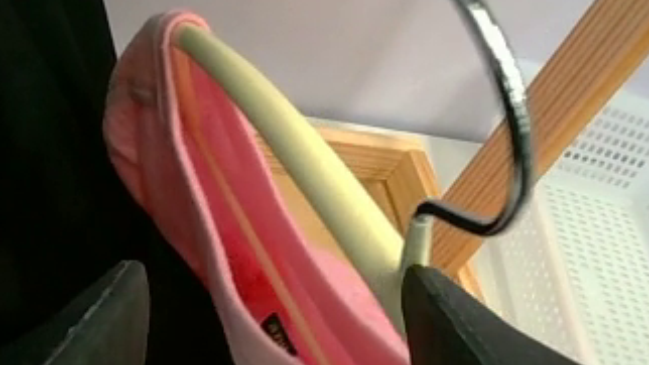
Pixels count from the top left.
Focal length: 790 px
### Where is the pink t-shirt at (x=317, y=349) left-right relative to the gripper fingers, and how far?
0.9 cm to the right

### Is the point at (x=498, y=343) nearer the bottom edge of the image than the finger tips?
yes

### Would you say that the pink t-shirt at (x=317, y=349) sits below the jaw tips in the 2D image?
yes

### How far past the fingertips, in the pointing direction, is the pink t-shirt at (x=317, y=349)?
roughly 2.2 cm

